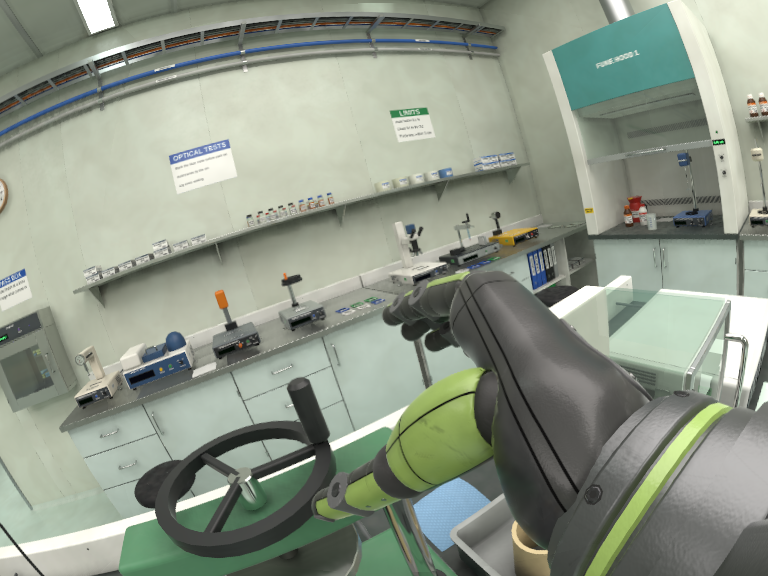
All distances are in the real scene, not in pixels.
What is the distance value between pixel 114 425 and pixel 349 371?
140.4 centimetres

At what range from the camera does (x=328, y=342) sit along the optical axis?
1994mm

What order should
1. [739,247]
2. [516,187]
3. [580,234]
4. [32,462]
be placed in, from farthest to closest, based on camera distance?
[516,187] → [580,234] → [32,462] → [739,247]

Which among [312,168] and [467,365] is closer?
[467,365]

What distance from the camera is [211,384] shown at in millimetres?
1720

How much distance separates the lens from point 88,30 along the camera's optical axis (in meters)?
1.585

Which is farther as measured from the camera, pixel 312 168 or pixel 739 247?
pixel 312 168

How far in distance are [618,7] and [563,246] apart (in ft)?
6.807

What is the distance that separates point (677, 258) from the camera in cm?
186.6

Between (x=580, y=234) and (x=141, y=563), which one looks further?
(x=580, y=234)

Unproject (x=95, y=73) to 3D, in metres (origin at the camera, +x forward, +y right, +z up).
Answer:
(1.697, -2.080, 1.546)

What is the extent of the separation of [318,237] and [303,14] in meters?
1.809

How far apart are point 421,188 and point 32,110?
3.369 metres

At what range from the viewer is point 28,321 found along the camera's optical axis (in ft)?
5.251

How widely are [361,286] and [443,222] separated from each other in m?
0.994

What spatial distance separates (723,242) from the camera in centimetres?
152.4

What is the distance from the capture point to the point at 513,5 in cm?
284.8

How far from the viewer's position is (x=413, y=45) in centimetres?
291.8

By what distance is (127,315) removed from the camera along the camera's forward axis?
6.924 ft

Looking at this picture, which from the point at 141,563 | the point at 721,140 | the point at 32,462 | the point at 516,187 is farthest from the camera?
the point at 516,187

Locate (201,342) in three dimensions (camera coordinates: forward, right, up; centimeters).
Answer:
(228.2, -126.7, -37.8)

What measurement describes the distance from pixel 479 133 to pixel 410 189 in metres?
1.081

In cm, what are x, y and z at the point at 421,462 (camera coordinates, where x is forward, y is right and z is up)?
(9.9, 1.1, -5.2)
